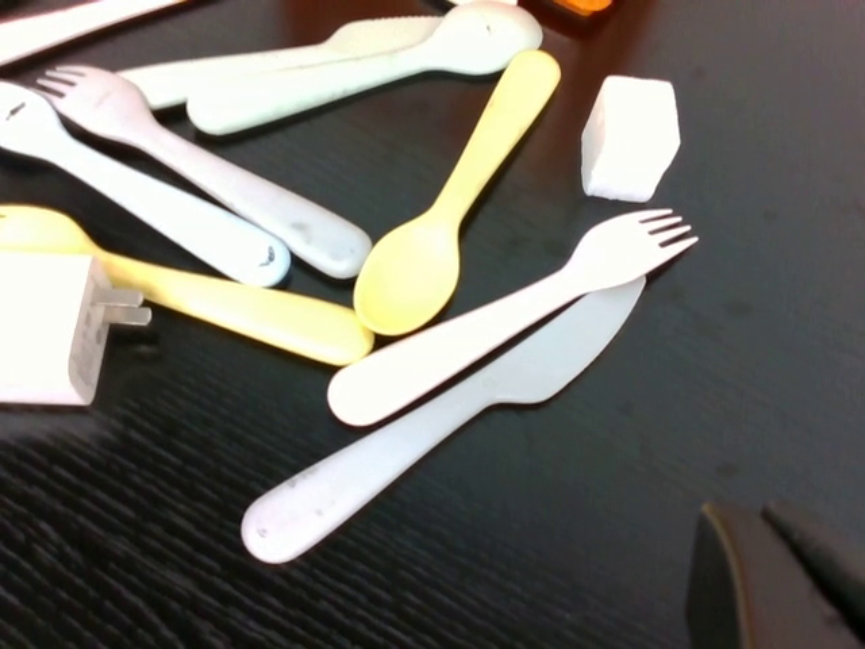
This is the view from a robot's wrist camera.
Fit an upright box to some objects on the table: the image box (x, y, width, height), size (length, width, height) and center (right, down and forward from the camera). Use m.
- white block: [581, 76, 99, 127]; [0.034, 0.030, 0.034]; [0.075, -0.071, 0.325] m

